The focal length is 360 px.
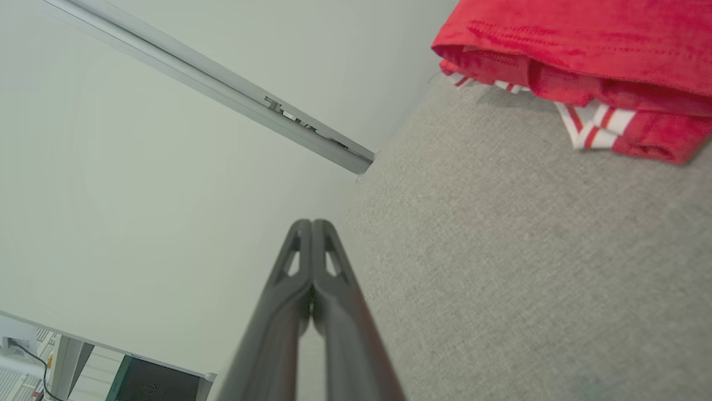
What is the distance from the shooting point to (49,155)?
69.9 centimetres

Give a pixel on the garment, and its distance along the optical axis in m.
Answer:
[614,27], 0.156 m

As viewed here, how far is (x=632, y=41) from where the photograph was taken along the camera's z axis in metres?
0.149

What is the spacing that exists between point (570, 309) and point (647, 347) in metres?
0.032

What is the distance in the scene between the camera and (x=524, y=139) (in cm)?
23.8

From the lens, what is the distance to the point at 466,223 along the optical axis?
9.70 inches

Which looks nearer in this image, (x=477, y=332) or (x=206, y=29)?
(x=477, y=332)

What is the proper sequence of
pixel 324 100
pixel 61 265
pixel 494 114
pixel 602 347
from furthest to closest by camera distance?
pixel 61 265 → pixel 324 100 → pixel 494 114 → pixel 602 347

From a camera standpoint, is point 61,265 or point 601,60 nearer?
point 601,60

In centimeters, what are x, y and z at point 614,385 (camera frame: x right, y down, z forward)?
(10.1, 7.3, 14.3)

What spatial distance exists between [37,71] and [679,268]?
91.0 cm

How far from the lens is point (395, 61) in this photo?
2.190 ft

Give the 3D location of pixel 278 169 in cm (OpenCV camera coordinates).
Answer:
(-17.4, -6.9, 77.6)

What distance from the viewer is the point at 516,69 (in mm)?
219

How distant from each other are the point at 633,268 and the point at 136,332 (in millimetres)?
1309

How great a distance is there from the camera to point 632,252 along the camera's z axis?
6.23 inches

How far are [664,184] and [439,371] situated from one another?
14.5 cm

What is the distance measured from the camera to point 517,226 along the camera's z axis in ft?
0.692
